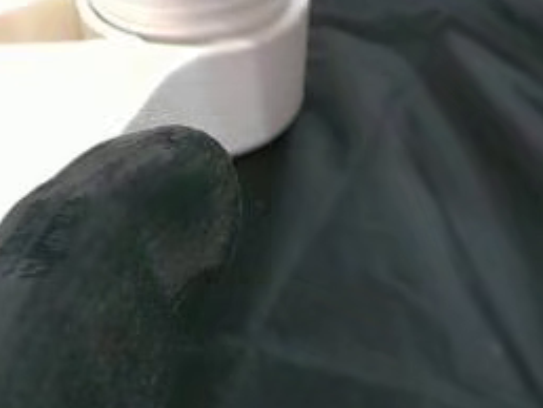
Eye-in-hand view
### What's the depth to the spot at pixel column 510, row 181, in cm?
From the lens, the spot at pixel column 510, row 181 is about 21.2 centimetres away.

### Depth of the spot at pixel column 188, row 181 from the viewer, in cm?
Along the camera's viewing axis, the spot at pixel column 188, row 181 is 9.1 centimetres out.

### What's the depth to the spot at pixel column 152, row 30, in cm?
Relative to the camera, the spot at pixel column 152, row 30 sits at a depth of 19.2 centimetres.

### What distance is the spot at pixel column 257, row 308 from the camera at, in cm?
Seen from the camera, the spot at pixel column 257, row 308 lies at a depth of 18.4 centimetres.

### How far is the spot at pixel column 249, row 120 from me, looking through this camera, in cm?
The image puts the spot at pixel column 249, row 120 at a depth of 21.3 centimetres.

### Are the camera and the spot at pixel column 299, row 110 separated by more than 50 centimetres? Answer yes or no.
no

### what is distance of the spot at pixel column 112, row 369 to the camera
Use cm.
From the look of it, the spot at pixel column 112, row 369 is 7.1 centimetres from the camera.

